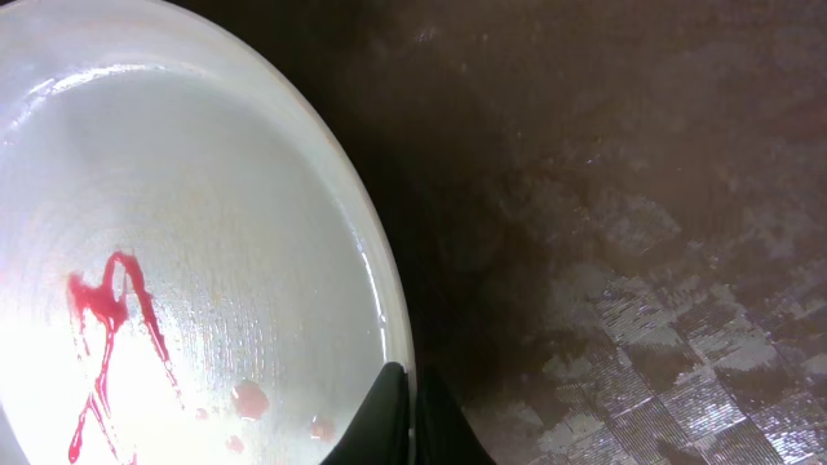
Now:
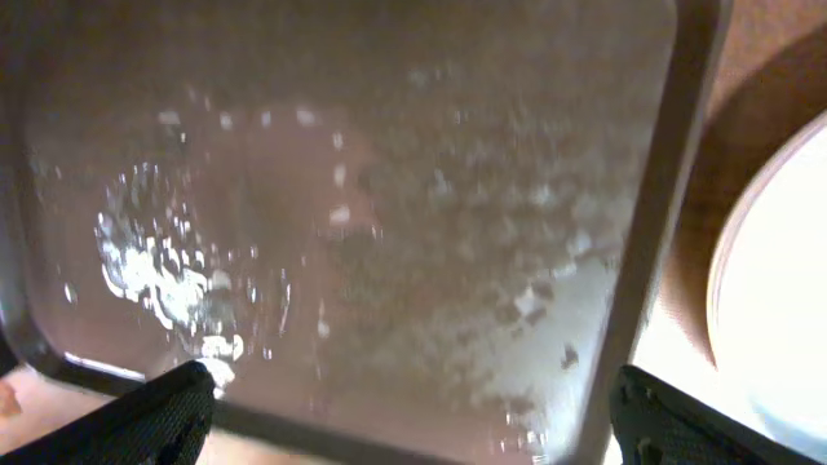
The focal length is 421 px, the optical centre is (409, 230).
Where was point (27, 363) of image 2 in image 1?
out of view
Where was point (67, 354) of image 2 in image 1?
out of view
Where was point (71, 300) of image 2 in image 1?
out of view
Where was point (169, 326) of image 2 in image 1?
out of view
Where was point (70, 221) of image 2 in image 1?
out of view
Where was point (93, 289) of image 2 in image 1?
out of view
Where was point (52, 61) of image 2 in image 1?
out of view
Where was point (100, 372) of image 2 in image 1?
out of view
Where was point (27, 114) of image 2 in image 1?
out of view
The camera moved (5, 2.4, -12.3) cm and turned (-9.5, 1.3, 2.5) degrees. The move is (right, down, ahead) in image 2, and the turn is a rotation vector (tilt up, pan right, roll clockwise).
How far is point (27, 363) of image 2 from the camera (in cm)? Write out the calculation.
Match in image 1: out of view, so can't triangulate
Depth by eye ~ 30.6 cm
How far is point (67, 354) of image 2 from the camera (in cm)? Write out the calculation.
Match in image 1: out of view, so can't triangulate
Depth by eye ~ 30.9 cm
